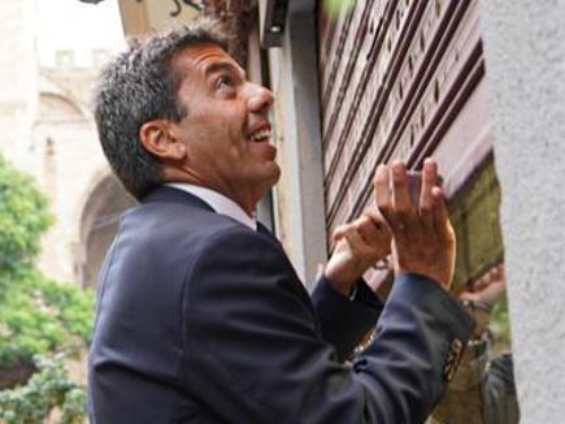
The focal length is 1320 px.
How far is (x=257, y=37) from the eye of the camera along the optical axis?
683cm

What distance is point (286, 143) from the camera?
5.94m

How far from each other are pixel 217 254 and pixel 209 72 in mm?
498

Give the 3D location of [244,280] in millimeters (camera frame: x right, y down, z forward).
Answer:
(-50, 89, 1739)

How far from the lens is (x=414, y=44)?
3.18 meters

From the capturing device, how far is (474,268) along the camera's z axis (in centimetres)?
318

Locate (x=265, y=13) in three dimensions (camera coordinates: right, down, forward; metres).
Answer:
(-0.07, -0.80, 5.45)

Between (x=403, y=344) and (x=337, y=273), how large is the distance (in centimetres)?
42

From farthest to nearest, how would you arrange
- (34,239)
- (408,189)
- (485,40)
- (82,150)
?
(82,150)
(34,239)
(408,189)
(485,40)

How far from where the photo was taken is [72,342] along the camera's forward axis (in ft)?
150

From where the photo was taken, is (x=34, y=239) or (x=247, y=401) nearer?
(x=247, y=401)

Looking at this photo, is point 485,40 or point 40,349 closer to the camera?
point 485,40

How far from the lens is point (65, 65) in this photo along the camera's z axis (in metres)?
59.0

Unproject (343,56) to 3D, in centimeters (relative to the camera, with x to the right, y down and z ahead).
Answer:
(20, -53, 465)

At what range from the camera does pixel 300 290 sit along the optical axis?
1.78 m

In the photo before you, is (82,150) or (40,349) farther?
(82,150)

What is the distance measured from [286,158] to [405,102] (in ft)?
8.83

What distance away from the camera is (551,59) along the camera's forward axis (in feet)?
3.89

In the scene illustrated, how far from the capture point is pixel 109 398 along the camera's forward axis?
1.87m

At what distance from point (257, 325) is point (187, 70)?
1.99 ft

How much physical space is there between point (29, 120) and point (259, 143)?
174ft

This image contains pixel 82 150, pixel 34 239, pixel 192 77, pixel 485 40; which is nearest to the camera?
pixel 485 40

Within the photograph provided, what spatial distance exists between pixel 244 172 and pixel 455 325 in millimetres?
501
